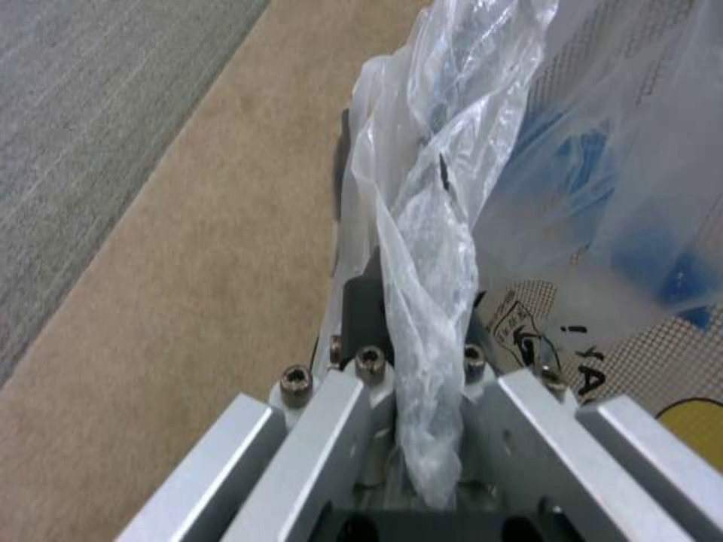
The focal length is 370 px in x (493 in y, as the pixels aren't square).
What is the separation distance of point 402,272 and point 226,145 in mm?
550

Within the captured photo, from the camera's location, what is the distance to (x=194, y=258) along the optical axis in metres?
0.491

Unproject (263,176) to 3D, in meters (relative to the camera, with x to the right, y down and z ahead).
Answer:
(-0.153, -0.111, 0.559)

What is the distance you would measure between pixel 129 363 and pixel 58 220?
22.4 centimetres

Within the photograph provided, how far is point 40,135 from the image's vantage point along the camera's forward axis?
577 mm

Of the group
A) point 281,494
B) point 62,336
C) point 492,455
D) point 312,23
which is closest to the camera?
point 281,494

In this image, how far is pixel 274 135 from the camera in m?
0.598

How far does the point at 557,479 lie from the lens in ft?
0.231

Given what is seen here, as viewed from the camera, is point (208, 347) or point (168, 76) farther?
point (168, 76)

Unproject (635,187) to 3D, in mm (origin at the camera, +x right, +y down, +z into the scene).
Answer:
(137, -32, 184)

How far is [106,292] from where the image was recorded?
18.26 inches

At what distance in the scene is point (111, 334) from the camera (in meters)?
0.441

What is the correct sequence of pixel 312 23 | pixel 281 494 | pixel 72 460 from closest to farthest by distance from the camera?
pixel 281 494
pixel 72 460
pixel 312 23

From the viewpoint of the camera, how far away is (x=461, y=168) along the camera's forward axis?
0.116m

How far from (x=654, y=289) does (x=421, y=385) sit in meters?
0.177

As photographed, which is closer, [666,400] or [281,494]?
[281,494]

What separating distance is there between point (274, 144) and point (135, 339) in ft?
0.964

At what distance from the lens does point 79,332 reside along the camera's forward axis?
0.440m

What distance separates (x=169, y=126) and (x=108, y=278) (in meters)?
0.226

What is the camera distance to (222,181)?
550mm

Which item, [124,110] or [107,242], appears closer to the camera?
[107,242]

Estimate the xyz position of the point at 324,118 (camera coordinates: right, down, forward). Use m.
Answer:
(-0.066, -0.196, 0.620)

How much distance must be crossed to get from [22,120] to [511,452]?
80.5cm
